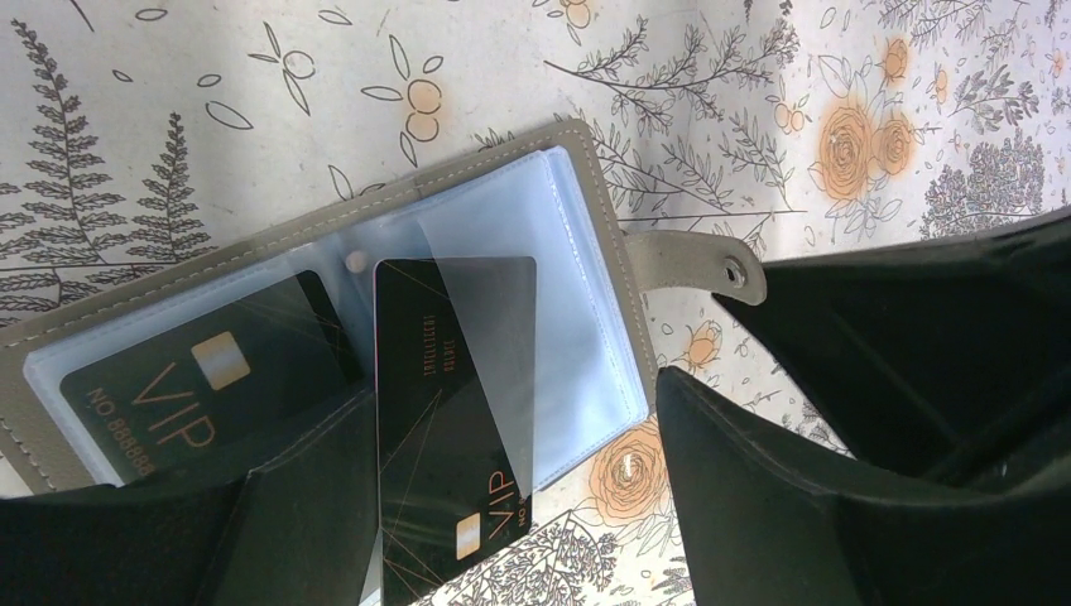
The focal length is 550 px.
Q1. How far is the strap at column 690, row 259 from the dark VIP card at column 225, row 375?
Options: 6.5 cm | 13.3 cm
A1. 13.3 cm

Q2. The strap at column 690, row 259 width in cm?
A2. 1.7 cm

Q3. whats closer to the camera the strap at column 690, row 259 or the dark VIP card at column 225, row 375
Options: the dark VIP card | the strap
A3. the dark VIP card

